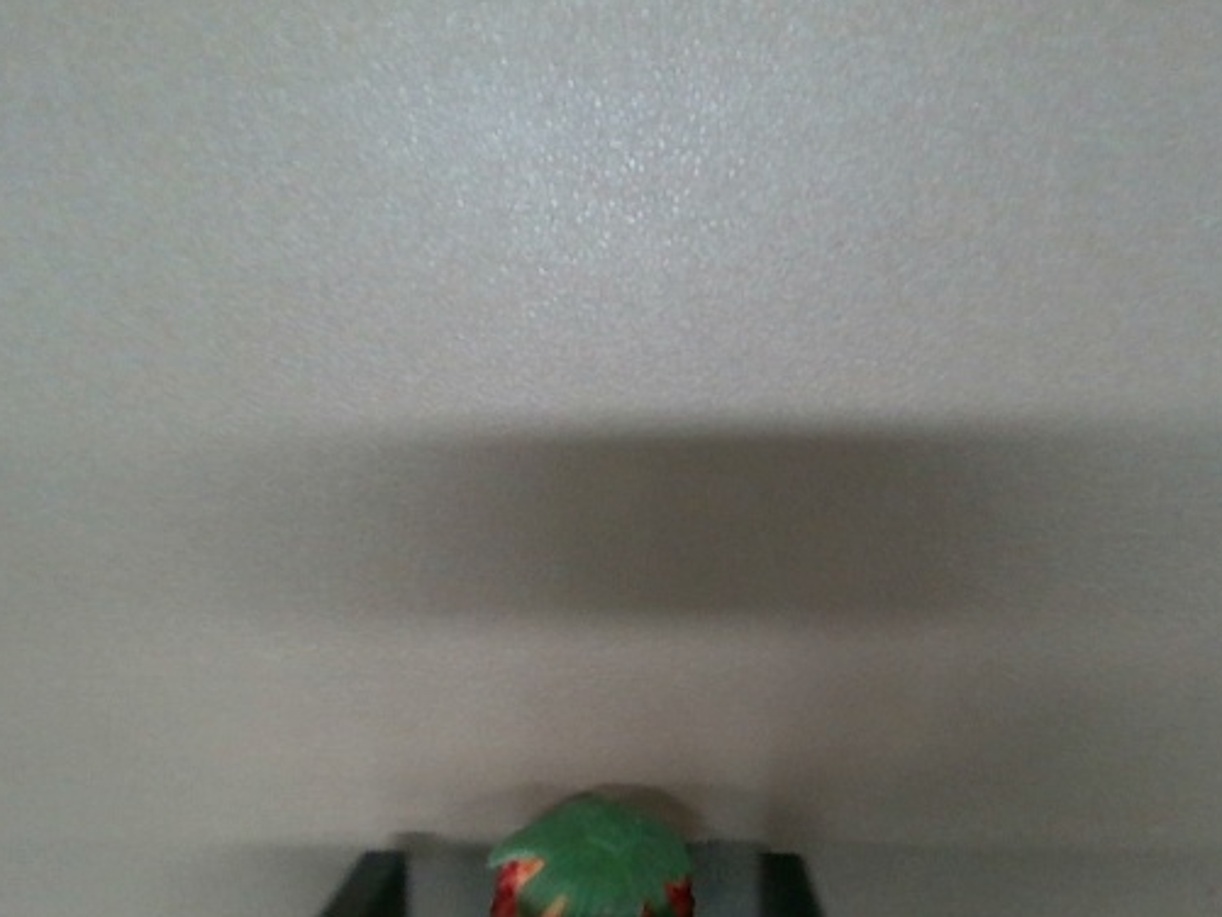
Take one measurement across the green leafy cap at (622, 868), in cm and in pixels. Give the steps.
Physical size: about 2.4 cm
Edges: (525, 881), (687, 860)
Apparent size = sqrt((687 - 525)^2 + (881 - 860)^2) = 163 px
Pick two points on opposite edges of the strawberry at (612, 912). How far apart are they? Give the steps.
Physical size: about 2.9 cm
Edges: (491, 912), (691, 912)
Apparent size = 691 - 491 = 200 px
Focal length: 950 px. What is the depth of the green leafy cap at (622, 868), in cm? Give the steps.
Distance from the camera = focal length * physical size / apparent size = 950 * 2.4 / 163 = 14.0 cm
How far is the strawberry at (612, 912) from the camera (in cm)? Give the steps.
Distance from the camera = focal length * physical size / apparent size = 950 * 2.9 / 200 = 13.8 cm
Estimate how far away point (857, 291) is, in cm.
13.3
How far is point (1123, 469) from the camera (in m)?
0.136
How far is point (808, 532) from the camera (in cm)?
14.1
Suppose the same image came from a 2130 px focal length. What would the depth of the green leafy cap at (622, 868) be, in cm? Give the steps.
Distance from the camera = focal length * physical size / apparent size = 2130 * 2.4 / 163 = 31.4 cm
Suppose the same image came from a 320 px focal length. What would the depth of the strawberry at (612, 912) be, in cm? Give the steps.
Distance from the camera = focal length * physical size / apparent size = 320 * 2.9 / 200 = 4.6 cm
